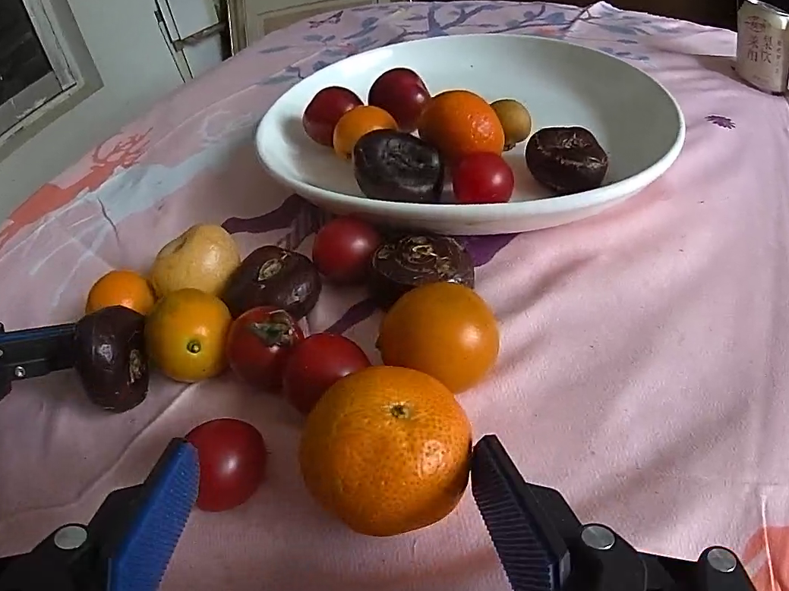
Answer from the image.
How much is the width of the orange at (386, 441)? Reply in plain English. To fit around the orange at (386, 441), the fingers should spread 42 mm.
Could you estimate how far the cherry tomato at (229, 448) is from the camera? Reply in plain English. The camera's distance to the cherry tomato at (229, 448) comes out to 137 mm.
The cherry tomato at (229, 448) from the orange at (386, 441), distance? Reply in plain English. Measured point to point, the cherry tomato at (229, 448) and the orange at (386, 441) are 54 mm apart.
